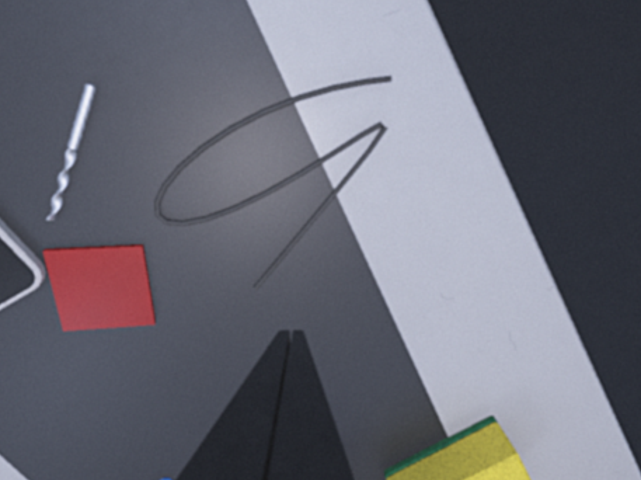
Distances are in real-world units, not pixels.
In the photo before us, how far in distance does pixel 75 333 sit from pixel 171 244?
7.8 centimetres

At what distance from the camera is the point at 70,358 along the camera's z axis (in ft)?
0.868

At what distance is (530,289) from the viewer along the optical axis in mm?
288

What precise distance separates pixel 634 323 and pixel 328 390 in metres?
1.671

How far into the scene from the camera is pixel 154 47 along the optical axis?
208 mm

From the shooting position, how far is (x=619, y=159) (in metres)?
1.301

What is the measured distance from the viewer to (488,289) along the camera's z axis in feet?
0.932

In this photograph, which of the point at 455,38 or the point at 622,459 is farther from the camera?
the point at 455,38

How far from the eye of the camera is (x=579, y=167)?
4.249ft

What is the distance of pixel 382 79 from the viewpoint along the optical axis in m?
0.223

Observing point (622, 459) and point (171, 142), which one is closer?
point (171, 142)

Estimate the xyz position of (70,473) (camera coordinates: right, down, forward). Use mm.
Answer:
(-161, 150, 297)

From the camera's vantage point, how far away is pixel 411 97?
232mm

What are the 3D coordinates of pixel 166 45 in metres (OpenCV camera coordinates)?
(-0.070, -0.089, 0.208)

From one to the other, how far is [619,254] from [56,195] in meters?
1.626

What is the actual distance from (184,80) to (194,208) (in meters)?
0.063

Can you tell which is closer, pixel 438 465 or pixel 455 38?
pixel 438 465
